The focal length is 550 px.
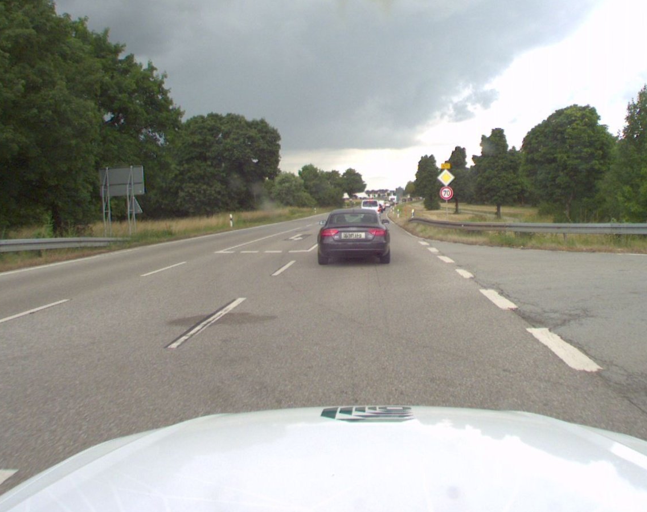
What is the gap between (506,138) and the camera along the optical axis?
62.3 meters

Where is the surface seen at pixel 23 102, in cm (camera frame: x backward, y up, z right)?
(-1771, 482, -943)

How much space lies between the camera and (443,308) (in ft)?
25.8

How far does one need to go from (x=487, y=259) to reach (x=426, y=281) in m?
4.40

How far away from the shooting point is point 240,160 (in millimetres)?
49266

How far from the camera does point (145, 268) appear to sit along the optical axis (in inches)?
551

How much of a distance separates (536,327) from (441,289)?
304 centimetres

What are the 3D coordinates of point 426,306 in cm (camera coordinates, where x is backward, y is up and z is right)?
(-807, -71, 153)

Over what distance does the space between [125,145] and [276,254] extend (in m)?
17.5

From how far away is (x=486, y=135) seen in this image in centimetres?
6277

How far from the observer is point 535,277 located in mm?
10558

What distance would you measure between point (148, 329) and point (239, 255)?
10279mm

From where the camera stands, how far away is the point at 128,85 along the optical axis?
30689 mm

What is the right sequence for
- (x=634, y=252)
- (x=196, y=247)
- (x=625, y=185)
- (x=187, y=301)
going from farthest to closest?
(x=625, y=185) > (x=196, y=247) > (x=634, y=252) > (x=187, y=301)

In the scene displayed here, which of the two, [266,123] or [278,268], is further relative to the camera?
[266,123]

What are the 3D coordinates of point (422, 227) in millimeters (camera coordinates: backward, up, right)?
(-27440, 1421, 5029)

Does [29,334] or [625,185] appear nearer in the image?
[29,334]

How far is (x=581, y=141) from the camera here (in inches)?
1610

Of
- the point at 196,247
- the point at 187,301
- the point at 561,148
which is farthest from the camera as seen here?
the point at 561,148

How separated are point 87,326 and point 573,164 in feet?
136

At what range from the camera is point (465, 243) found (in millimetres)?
19755

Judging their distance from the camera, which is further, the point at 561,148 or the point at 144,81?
the point at 561,148

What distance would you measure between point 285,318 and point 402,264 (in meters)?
6.47
